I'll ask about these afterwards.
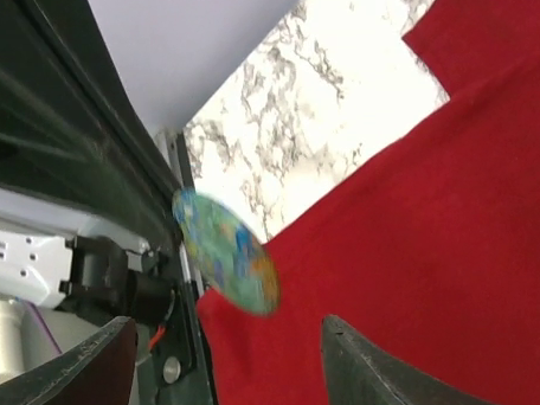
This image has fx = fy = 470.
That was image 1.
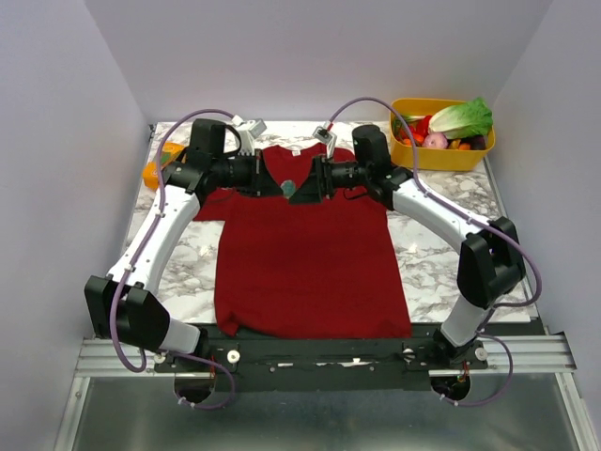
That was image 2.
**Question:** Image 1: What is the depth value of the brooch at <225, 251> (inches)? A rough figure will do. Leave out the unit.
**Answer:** 5

